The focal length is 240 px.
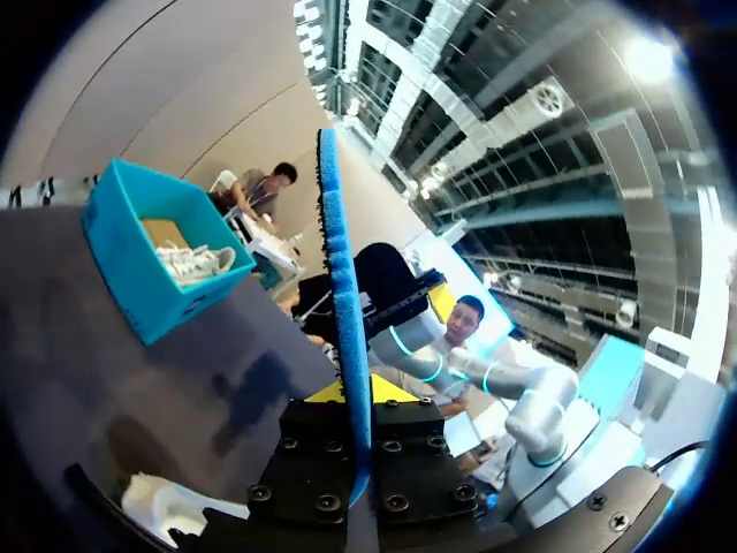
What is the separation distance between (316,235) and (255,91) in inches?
60.03

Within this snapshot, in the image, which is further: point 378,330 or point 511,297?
point 511,297

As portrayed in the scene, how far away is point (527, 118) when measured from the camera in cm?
252.0

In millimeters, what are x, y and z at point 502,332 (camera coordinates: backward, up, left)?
(-1800, -423, -1152)

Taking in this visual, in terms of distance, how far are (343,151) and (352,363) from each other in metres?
2.719

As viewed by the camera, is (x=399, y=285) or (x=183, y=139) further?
(x=183, y=139)

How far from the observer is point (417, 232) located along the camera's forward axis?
235.5 cm

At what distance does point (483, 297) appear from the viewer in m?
1.844

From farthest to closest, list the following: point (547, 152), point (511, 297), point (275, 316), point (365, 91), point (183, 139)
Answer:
point (511, 297) > point (365, 91) > point (547, 152) > point (183, 139) > point (275, 316)

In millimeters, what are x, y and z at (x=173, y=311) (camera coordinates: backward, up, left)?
(-274, -43, 284)

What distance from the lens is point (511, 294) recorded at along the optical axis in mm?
6733

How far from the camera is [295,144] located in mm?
2196

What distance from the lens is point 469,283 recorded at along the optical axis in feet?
6.150

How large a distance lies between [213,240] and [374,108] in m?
6.776

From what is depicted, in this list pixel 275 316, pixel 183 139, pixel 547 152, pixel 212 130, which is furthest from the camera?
pixel 547 152

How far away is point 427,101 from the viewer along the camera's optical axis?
14.144 ft

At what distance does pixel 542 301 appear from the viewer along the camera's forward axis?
5.725 meters

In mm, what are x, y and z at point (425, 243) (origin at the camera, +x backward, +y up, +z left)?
(-2334, 380, -584)

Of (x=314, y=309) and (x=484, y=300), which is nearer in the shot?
(x=314, y=309)

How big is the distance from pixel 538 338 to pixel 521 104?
6886 mm

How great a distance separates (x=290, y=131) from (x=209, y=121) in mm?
878

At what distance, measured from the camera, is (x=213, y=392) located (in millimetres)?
346

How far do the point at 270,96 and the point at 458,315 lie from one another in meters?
2.299
